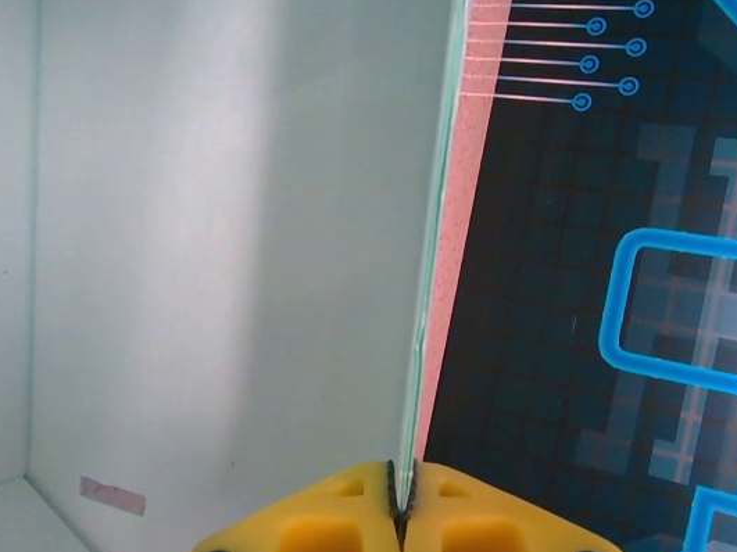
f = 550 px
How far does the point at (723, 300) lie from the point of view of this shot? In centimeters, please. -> 46.0
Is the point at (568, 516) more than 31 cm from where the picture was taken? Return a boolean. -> True
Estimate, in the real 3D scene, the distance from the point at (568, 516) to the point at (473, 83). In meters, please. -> 0.408
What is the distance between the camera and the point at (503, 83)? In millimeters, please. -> 542
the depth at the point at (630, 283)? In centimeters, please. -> 48.8
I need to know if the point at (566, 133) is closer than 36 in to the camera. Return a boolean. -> True
